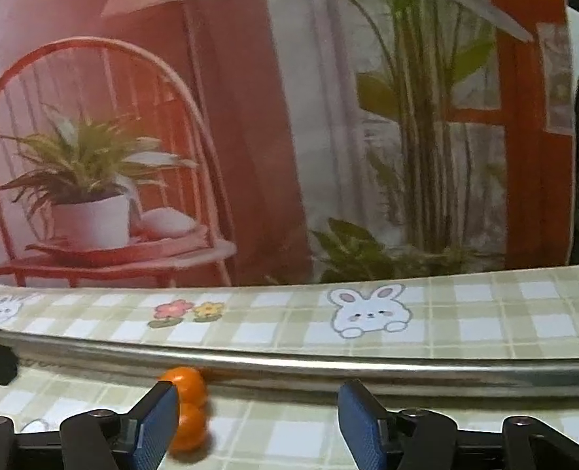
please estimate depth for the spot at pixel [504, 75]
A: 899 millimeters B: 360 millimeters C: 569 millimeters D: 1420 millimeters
C
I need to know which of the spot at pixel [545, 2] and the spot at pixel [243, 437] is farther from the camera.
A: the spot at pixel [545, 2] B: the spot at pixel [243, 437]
A
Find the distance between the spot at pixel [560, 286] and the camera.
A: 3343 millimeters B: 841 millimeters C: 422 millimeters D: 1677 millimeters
C
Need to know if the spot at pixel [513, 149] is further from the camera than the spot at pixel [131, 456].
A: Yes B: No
A
